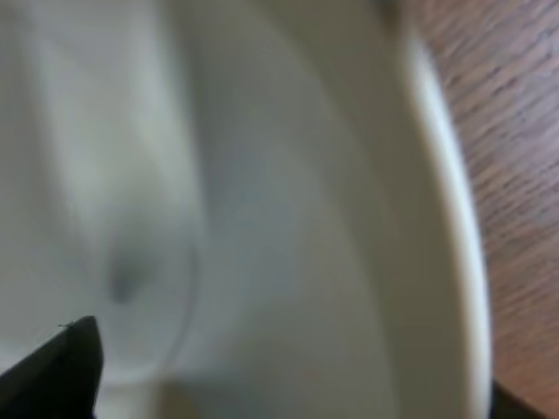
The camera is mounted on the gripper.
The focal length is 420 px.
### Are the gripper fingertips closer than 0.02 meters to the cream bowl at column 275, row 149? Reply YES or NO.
NO.

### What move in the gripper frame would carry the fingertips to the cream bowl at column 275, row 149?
0.009 meters right, 0.042 meters up, 0.009 meters forward.

